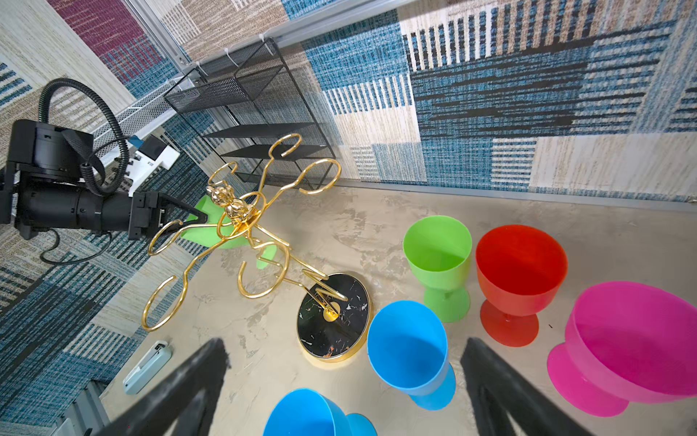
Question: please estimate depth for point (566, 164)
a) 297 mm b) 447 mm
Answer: b)

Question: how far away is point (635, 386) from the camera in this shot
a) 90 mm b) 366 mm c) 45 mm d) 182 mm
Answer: d)

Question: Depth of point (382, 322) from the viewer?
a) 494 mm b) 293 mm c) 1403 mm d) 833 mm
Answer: b)

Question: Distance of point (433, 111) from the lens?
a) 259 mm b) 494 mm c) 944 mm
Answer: b)

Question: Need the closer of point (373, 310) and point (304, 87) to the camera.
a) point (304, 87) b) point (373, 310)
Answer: b)

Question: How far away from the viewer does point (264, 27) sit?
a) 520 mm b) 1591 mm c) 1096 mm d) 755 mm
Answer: a)

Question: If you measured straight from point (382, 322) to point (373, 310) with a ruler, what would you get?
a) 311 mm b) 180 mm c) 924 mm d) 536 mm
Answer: b)

